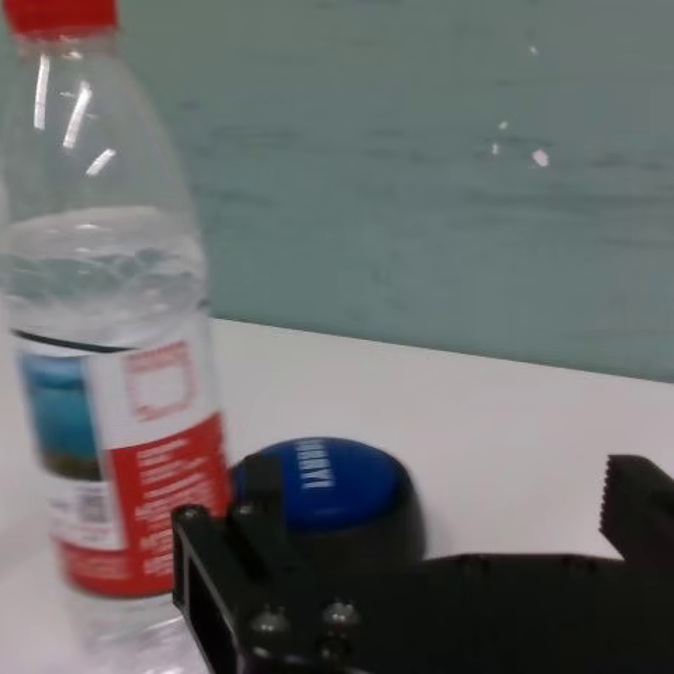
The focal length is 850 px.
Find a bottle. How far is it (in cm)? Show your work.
Position in the image: (98, 246)
Edge pixels: (6, 306), (205, 286)
Apparent span = √((205 - 6)² + (306 - 286)²) = 200 px
Actual span ≈ 6.0 cm
Distance from the camera = focal length · actual span / apparent span = 850 · 6.0 / 200 = 25.5 cm
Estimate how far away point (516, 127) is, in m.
0.484
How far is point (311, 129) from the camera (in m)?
0.562
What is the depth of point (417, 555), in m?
0.337
